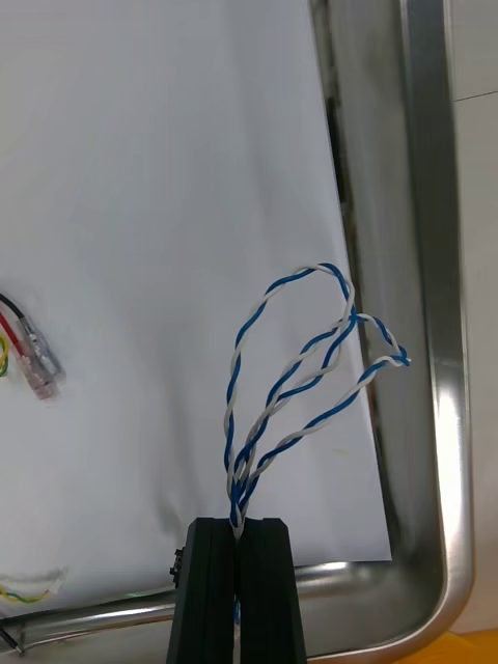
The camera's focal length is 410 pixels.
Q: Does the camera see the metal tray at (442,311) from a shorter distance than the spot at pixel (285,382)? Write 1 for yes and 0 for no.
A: 1
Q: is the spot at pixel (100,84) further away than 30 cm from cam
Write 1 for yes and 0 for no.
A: 0
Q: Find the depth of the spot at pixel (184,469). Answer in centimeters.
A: 15.8
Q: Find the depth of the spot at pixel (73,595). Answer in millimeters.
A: 175
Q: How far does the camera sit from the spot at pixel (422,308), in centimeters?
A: 11.3
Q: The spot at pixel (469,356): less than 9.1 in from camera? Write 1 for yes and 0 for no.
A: 1
